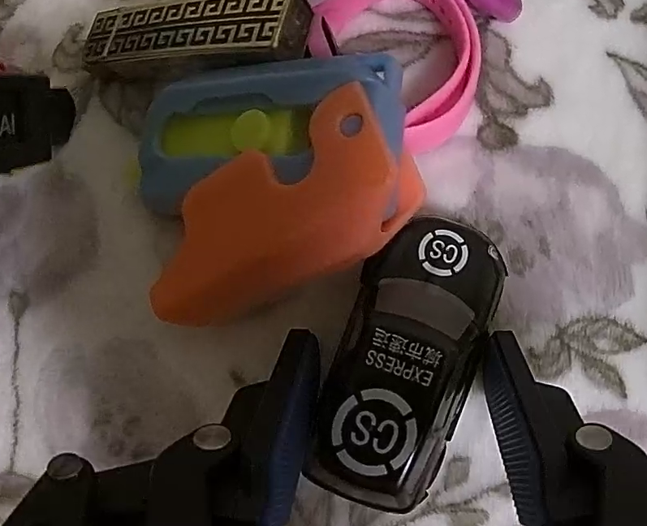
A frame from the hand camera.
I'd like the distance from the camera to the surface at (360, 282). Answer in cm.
12.9 centimetres.
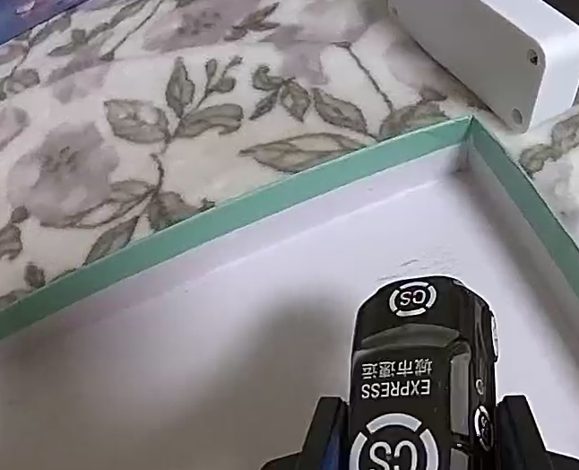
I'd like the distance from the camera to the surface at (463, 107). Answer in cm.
24.2 centimetres.
